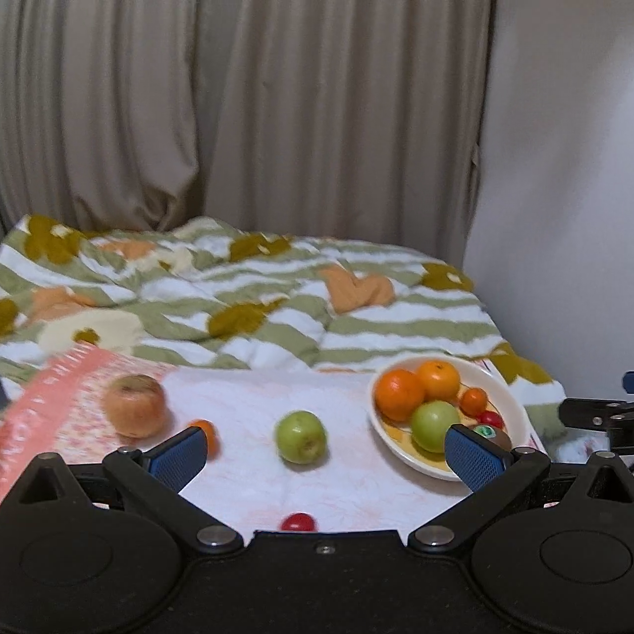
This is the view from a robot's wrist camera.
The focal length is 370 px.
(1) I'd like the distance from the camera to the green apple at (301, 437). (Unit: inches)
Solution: 13.5 in
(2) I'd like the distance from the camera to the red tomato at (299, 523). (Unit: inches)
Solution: 11.1 in
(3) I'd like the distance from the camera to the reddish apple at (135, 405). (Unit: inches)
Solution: 13.1 in
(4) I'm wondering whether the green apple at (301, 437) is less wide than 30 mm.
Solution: no
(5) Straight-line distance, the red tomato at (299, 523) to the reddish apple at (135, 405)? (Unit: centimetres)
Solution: 19.5 cm
